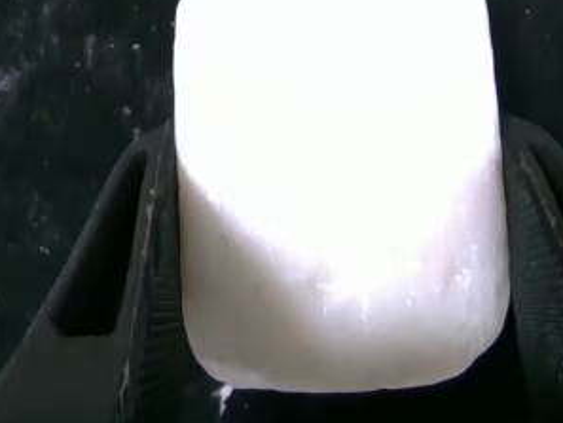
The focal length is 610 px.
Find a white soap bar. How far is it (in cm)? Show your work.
Pixel: (344, 207)
Opposite edges: (179, 173), (499, 155)
Size in pixels = √((499 − 179)² + (173 − 155)²) = 321 px
Actual size ≈ 6.0 cm
Distance = focal length × actual size / size in pixels = 610 × 6.0 / 321 = 11.4 cm
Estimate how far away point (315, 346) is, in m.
0.114
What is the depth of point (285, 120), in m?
0.116
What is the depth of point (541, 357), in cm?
9.9
